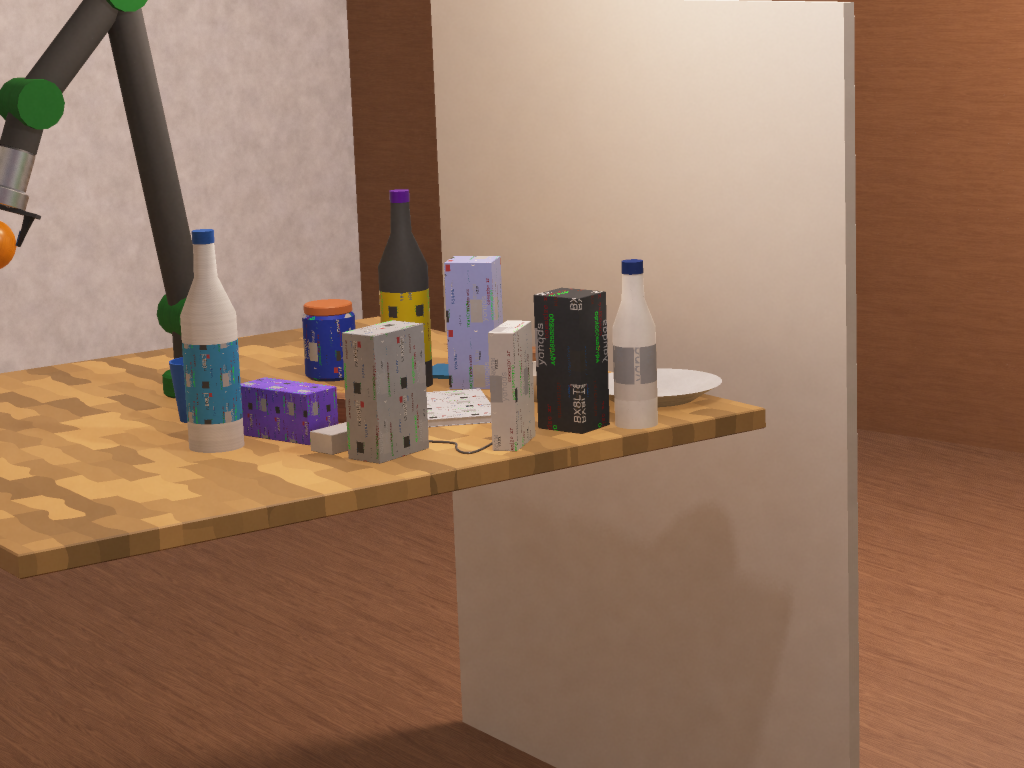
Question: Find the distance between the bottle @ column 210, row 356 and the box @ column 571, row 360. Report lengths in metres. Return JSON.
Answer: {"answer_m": 0.5}

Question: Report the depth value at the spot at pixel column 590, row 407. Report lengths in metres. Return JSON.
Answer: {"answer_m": 3.2}

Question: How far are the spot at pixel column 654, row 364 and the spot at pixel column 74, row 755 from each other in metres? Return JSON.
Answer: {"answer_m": 1.7}

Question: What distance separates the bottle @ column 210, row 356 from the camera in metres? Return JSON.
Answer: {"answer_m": 3.1}

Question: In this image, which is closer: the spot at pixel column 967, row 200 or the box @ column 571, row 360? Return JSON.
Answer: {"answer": "box @ column 571, row 360"}

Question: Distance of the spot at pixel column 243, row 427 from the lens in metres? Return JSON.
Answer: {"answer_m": 3.2}

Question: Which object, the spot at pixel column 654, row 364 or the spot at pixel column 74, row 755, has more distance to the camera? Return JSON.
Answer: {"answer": "spot at pixel column 74, row 755"}

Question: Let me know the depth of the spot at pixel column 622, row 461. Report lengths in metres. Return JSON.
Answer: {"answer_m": 3.8}

